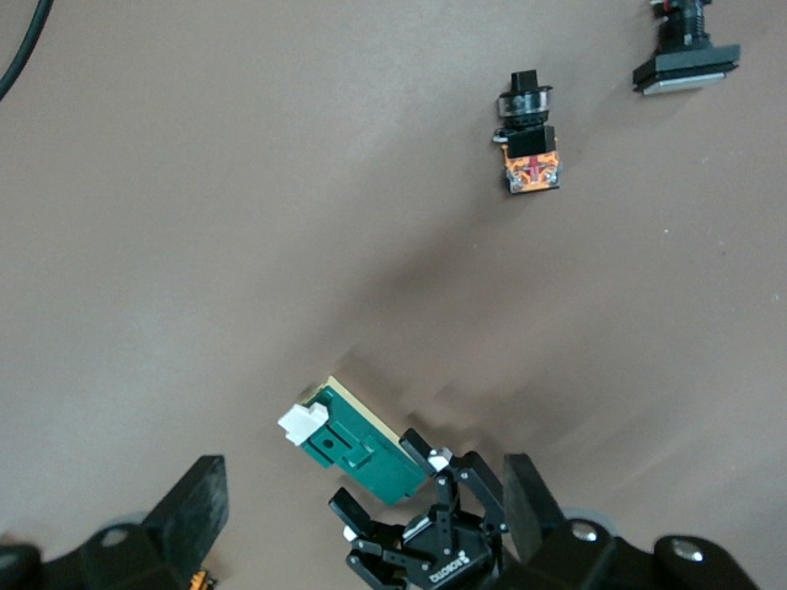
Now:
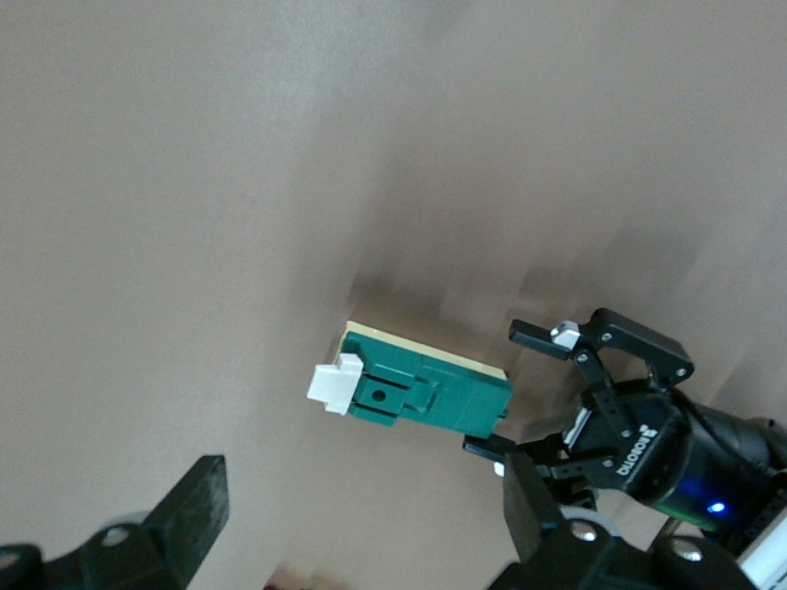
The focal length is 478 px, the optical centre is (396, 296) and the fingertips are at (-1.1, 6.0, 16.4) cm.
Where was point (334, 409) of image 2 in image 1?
[292, 439]
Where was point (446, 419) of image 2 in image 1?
[366, 480]
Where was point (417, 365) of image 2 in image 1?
[365, 433]
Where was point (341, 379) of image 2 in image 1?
[307, 421]
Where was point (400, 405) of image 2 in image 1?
[339, 456]
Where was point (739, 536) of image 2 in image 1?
out of view
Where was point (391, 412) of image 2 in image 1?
[331, 458]
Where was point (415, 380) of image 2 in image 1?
[358, 444]
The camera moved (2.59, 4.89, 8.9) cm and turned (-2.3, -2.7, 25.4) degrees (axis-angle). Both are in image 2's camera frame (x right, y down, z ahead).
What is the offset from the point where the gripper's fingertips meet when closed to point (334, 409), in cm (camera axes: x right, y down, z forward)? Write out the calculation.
In image 1: (292, 439)
Lens distortion: small
With the camera's turn undone = (292, 439) rotated by (2.3, 2.7, -25.4) degrees = (381, 443)
Shift in x = 381 − 334 = 47 px
Pixels from centre = 381 − 396 = -15 px
Depth = (focal length × move right − pixels from centre × move ahead) / shift = (478 × 2.59 − (-15) × 8.9) / 47 = (1238.02 − (-133.5)) / 47 = 1371.52 / 47 = 29.2 cm
Right of the camera = (x − centre x) × depth / focal length = (334 − 396) × 29.2 / 478 = -3.8 cm
Down from the camera = (y − centre y) × depth / focal length = (409 − 296) × 29.2 / 478 = 6.9 cm
Offset = (right, down, depth) − fingertips = (-3.8, 6.9, 29.2) − (-1.1, 6.0, 16.4) = (-2.7, 0.9, 12.8) cm
Between the fingers? no
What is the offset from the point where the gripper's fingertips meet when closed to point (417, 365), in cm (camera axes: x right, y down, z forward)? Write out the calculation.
In image 1: (365, 433)
Lens distortion: small
With the camera's turn undone = (365, 433) rotated by (2.3, 2.7, -25.4) degrees = (444, 408)
Shift in y = 408 − 365 = 43 px
Pixels from centre = 408 − 296 = 112 px
Depth = (focal length × move down − pixels from centre × move ahead) / shift = (478 × 4.89 − 112 × 8.9) / 43 = (2337.42 − 996.8) / 43 = 1340.62 / 43 = 31.2 cm
Right of the camera = (x − centre x) × depth / focal length = (417 − 396) × 31.2 / 478 = 1.4 cm
Down from the camera = (y − centre y) × depth / focal length = (365 − 296) × 31.2 / 478 = 4.5 cm
Offset = (right, down, depth) − fingertips = (1.4, 4.5, 31.2) − (-1.1, 6.0, 16.4) = (2.5, -1.5, 14.8) cm
Between the fingers? no
